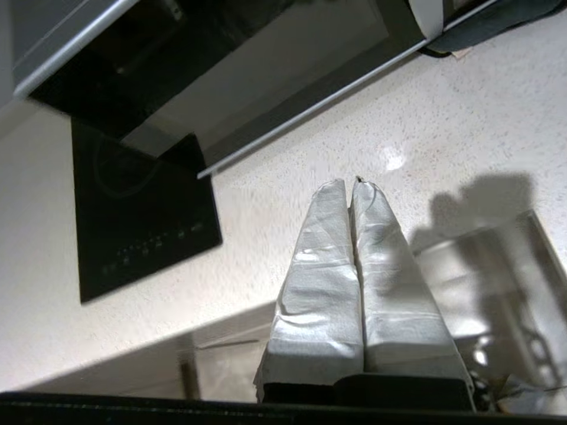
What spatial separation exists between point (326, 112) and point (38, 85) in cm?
33.0

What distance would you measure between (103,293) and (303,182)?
41.8 cm

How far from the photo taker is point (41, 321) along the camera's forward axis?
2.514ft

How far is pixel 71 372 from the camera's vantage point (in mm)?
700

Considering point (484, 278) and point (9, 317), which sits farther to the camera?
point (9, 317)

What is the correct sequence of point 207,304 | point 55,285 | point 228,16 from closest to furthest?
1. point 228,16
2. point 207,304
3. point 55,285

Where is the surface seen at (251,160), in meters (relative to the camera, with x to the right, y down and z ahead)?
(-0.047, -0.078, 0.574)

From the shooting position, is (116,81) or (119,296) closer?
(116,81)

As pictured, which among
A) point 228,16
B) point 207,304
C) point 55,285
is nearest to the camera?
point 228,16

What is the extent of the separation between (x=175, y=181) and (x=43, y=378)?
454 millimetres

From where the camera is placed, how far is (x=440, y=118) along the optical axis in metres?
0.443

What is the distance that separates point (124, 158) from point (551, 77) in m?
0.677

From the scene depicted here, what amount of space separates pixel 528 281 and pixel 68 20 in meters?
0.498

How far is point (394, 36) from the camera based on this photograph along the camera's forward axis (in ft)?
1.374

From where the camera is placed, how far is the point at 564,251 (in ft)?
1.172

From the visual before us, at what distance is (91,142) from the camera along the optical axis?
0.795 meters

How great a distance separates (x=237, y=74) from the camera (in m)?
0.414

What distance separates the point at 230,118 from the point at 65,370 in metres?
0.560

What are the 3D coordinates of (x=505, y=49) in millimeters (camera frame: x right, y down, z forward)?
(257, -189, 420)

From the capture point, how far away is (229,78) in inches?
16.41

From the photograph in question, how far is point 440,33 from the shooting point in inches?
16.82

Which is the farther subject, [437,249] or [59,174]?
[59,174]

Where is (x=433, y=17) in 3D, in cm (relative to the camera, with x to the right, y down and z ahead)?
(16.1, -20.9, 39.4)
